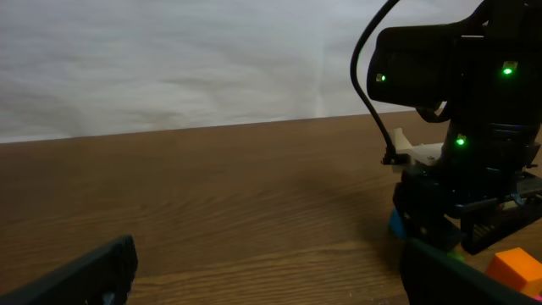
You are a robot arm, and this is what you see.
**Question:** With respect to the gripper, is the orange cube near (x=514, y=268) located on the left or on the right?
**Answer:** Confirmed: right.

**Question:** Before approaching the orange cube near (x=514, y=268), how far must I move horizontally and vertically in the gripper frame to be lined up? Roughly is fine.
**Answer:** Move the gripper 0.21 meters to the right and 0.12 meters down.

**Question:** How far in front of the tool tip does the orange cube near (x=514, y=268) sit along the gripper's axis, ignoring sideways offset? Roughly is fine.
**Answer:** About 0.11 meters.

